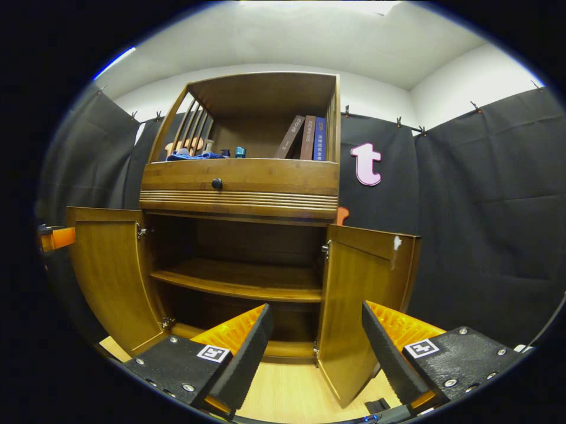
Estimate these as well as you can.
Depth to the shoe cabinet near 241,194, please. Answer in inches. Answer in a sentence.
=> The distance between the lens and the shoe cabinet near 241,194 is 17.1 in.
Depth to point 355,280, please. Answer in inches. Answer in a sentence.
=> The distance between the lens and point 355,280 is 10.4 in.
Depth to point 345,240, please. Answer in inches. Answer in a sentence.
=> The distance between the lens and point 345,240 is 12.4 in.
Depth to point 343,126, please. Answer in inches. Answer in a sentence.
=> The distance between the lens and point 343,126 is 39.8 in.
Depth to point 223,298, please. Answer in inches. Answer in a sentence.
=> The distance between the lens and point 223,298 is 32.1 in.
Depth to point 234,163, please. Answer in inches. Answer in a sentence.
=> The distance between the lens and point 234,163 is 17.5 in.
